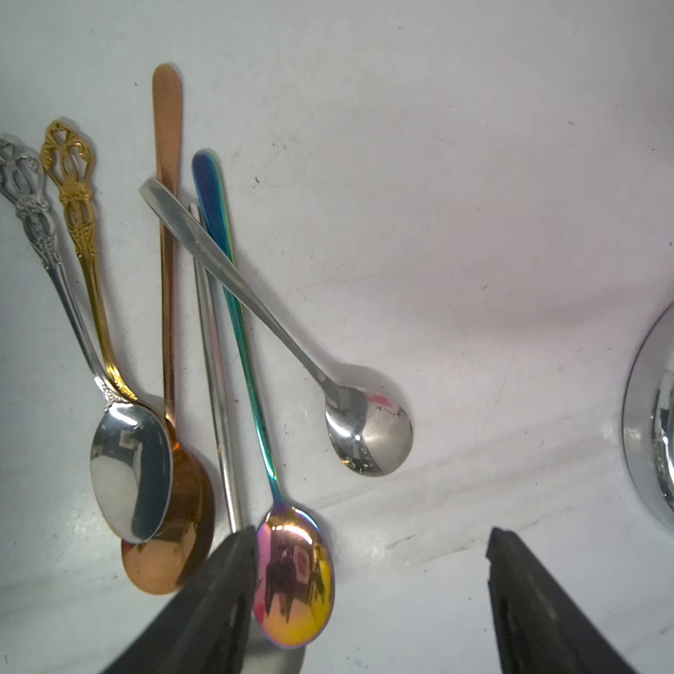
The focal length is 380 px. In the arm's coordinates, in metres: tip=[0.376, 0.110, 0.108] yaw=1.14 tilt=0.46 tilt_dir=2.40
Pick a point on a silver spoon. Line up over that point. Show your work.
Silver spoon: pixel (370, 429)
Spot straight below the gripper: (347, 444)
Gap right in the image ≈ 0.010 m
Gap up in the image ≈ 0.007 m
Image right, in the arm's axes = (cos(yaw), sin(yaw)) = (cos(1.14), sin(1.14)) = (0.418, 0.909)
Image up, in the arm's axes = (-sin(yaw), cos(yaw)) = (-0.909, 0.418)
Move = gap right × image right + gap up × image up = 0.010 × (0.418, 0.909) + 0.007 × (-0.909, 0.418) = (-0.002, 0.012) m
New position = tip + move = (0.376, 0.110) + (-0.002, 0.012) = (0.374, 0.122) m
Distance to move = √((-0.002)² + 0.012²) = 0.012 m
Lined up before moving (within 0.02 m)? 0.012 < 0.02, so yes
